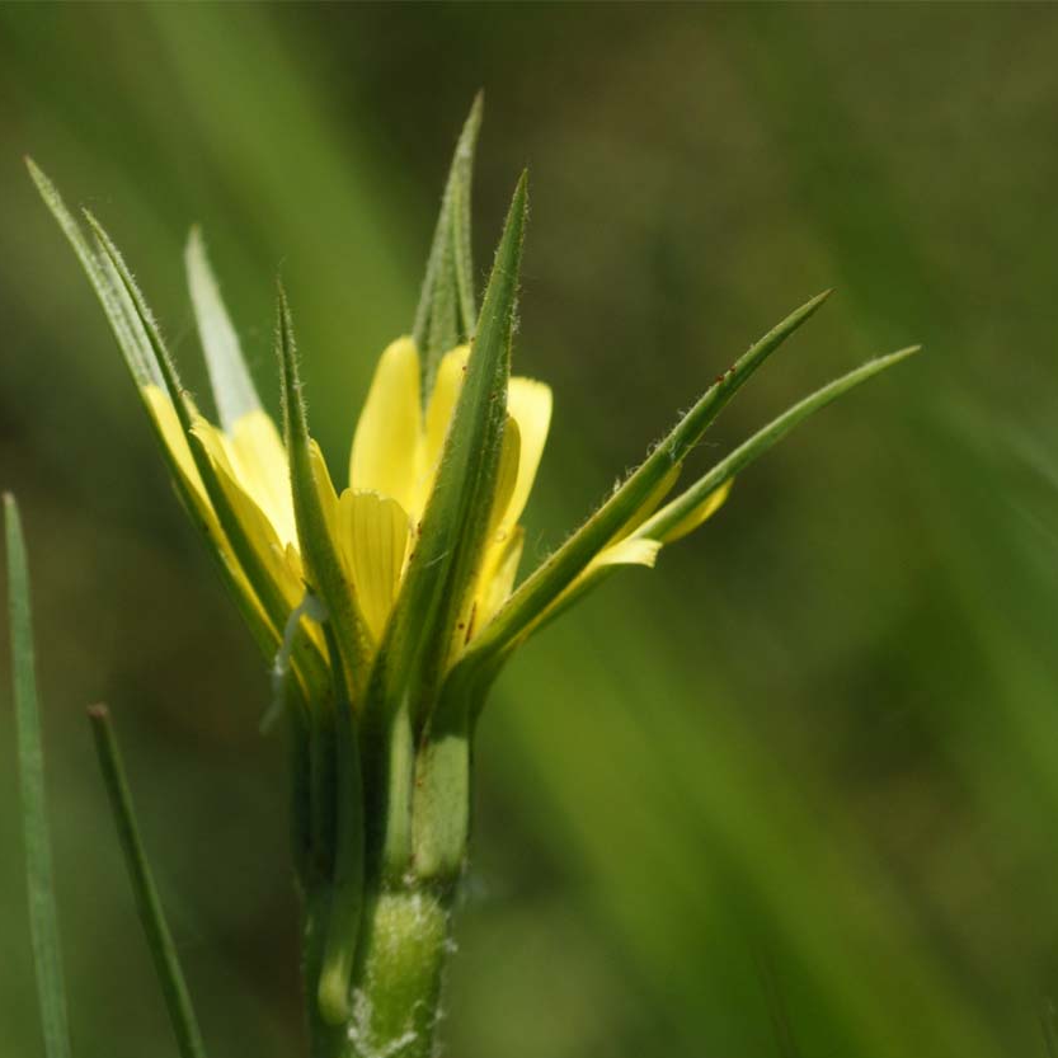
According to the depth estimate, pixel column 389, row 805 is 13.3 centimetres from the camera.
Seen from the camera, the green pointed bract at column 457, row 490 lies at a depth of 12.7 centimetres.
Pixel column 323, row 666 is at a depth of 13.5 centimetres.
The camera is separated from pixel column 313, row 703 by 13.6 centimetres.
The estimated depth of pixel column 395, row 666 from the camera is 13.3 centimetres.
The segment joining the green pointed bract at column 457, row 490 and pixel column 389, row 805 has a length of 1.8 centimetres.
